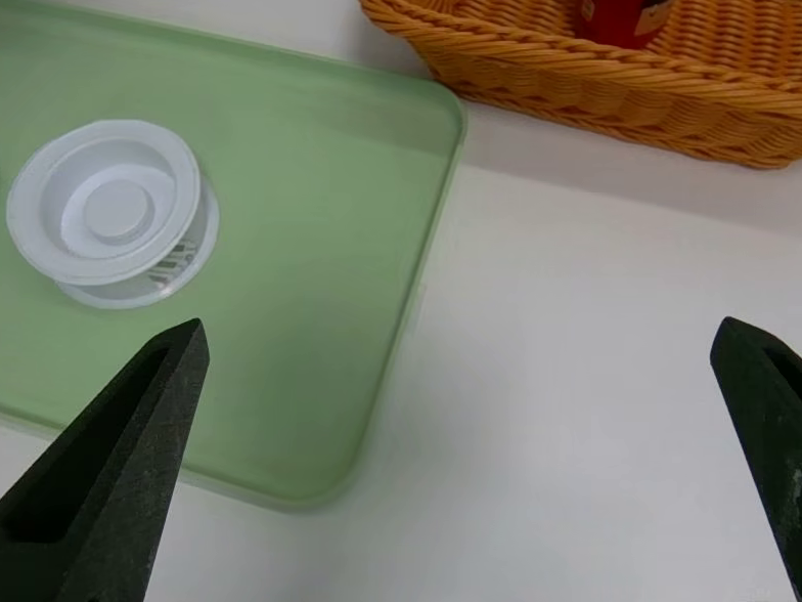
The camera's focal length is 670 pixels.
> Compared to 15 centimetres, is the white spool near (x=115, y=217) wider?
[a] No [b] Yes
a
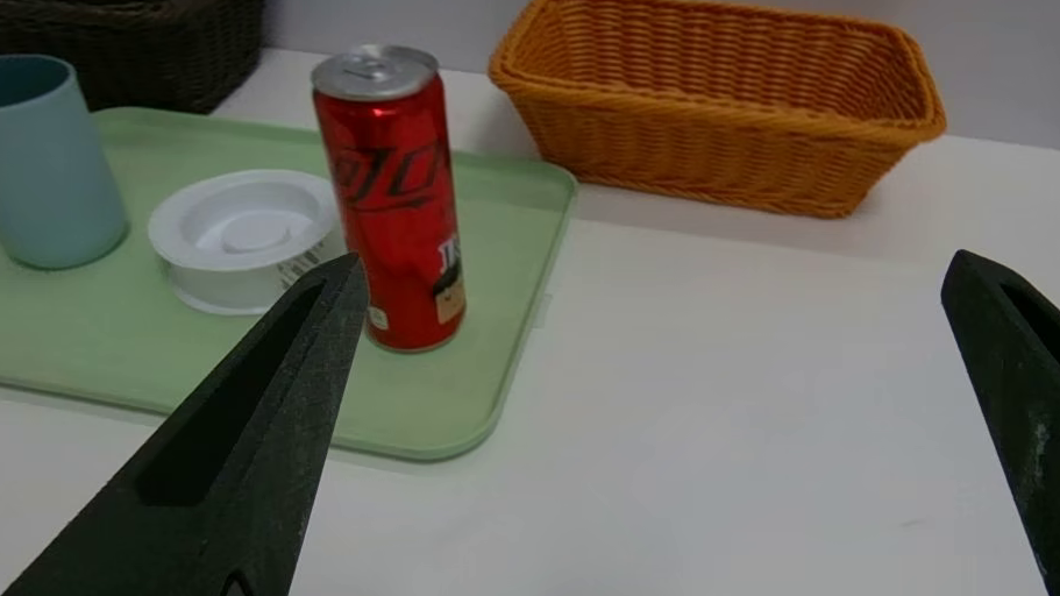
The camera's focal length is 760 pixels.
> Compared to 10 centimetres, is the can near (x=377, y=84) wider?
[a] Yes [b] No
b
